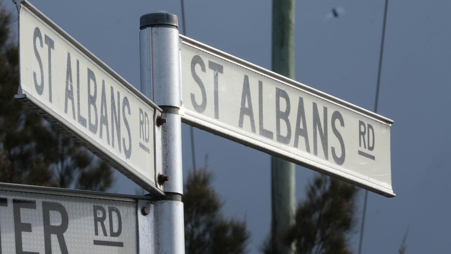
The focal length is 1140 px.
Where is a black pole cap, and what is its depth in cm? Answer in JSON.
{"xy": [158, 20], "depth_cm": 189.3}
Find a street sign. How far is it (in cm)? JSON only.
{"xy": [284, 118], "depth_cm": 208.1}
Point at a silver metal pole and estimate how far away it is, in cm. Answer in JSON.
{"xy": [170, 103], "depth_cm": 185.9}
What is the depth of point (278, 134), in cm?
205.2
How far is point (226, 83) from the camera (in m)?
1.999
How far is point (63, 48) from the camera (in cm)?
163.6
